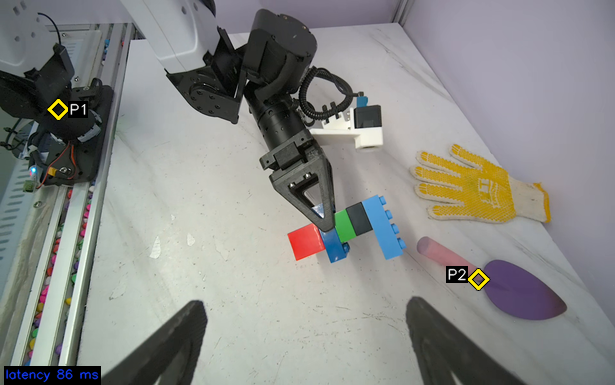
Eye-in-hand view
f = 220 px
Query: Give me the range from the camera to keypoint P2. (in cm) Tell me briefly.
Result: 31.8 cm from the camera.
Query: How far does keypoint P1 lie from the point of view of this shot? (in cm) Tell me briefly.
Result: Looks like 31.6 cm.
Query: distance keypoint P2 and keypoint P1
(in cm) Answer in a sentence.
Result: I'd say 65.9 cm.
